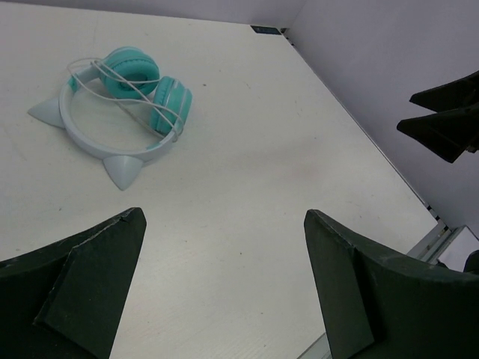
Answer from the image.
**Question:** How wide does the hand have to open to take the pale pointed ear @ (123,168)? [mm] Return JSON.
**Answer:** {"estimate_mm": 42}

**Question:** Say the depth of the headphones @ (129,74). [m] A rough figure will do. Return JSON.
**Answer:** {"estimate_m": 0.44}

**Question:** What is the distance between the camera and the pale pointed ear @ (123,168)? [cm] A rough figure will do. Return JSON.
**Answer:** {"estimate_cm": 41}

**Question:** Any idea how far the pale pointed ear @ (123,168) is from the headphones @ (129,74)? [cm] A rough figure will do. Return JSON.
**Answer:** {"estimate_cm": 15}

